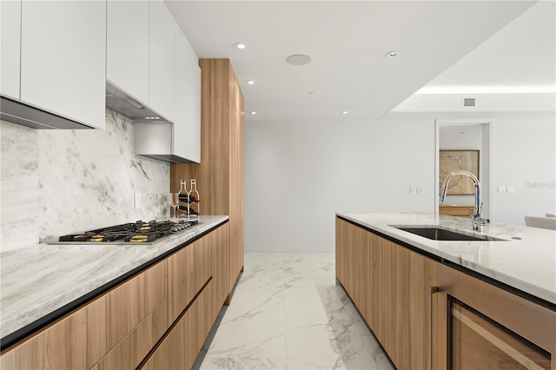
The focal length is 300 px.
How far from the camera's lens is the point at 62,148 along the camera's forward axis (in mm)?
1491

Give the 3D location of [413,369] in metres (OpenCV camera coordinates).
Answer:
(0.61, 0.84, 1.38)

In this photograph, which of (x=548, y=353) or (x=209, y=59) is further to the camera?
(x=209, y=59)

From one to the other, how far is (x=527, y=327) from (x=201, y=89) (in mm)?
2863

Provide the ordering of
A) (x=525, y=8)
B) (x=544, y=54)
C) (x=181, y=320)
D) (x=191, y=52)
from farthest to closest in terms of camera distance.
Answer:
(x=544, y=54) > (x=191, y=52) > (x=525, y=8) > (x=181, y=320)

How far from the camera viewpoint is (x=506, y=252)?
1.09 m

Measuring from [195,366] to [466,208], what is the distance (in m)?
7.47

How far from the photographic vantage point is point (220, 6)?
2070 mm

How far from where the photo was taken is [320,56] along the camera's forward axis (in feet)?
9.38

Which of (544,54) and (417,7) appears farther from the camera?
(544,54)

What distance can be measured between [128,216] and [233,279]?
1385 millimetres

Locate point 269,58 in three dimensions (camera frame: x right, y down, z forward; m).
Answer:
(-0.08, -1.20, 2.90)

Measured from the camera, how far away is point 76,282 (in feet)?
2.52

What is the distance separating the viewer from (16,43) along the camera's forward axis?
86 cm

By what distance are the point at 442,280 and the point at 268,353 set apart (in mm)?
1342

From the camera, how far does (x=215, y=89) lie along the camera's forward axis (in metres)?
2.92

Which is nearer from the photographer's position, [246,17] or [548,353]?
[548,353]

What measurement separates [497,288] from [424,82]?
330cm

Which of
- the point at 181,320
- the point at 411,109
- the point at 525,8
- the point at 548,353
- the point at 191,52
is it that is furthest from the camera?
the point at 411,109

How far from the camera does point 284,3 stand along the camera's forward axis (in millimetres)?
2031

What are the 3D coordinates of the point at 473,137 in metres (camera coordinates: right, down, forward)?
(4.80, -1.16, 7.46)

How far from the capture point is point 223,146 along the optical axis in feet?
9.48

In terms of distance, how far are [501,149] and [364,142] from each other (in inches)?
95.3
